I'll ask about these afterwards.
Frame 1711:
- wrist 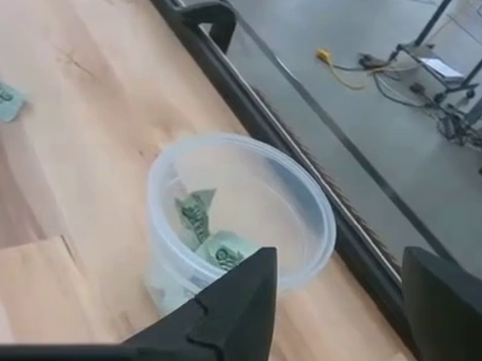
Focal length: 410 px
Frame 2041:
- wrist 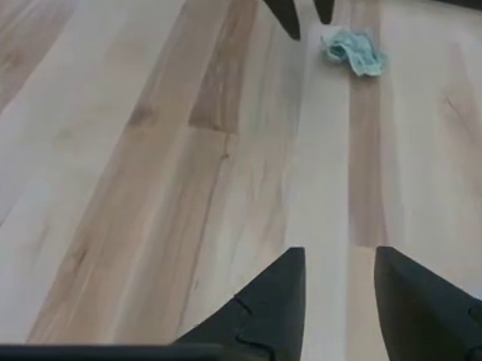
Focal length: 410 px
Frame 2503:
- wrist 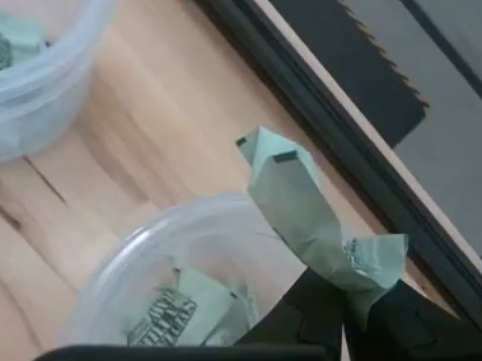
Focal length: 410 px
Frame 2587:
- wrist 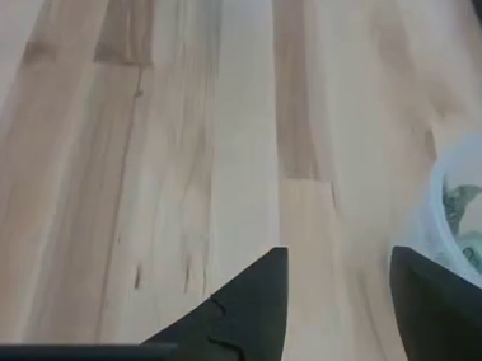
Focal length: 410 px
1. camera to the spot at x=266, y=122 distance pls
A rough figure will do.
0.30 m
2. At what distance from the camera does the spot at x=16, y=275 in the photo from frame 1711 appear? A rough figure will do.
0.25 m
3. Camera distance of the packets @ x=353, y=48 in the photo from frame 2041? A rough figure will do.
0.40 m
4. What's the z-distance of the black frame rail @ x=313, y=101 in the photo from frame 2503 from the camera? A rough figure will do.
0.24 m
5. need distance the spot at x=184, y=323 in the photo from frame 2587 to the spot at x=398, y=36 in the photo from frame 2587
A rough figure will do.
0.38 m
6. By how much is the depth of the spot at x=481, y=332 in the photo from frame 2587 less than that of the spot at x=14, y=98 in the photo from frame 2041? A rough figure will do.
0.28 m
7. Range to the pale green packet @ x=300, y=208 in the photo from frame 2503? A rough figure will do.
0.07 m
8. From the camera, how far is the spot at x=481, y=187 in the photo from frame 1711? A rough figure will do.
2.24 m
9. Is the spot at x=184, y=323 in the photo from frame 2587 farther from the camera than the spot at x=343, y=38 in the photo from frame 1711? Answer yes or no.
no
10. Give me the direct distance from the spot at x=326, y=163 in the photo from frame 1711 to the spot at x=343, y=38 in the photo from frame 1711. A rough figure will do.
1.49 m
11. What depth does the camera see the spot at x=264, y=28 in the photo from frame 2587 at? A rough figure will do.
0.35 m
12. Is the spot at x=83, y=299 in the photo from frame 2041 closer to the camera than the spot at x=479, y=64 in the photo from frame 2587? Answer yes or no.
yes
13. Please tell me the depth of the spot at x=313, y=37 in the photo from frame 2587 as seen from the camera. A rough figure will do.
0.35 m
